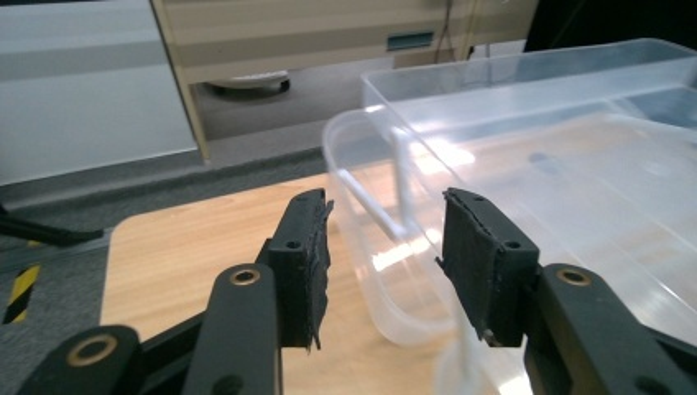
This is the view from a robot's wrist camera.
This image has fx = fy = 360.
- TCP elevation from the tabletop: 21.4 centimeters
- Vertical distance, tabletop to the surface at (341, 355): 0.0 centimeters
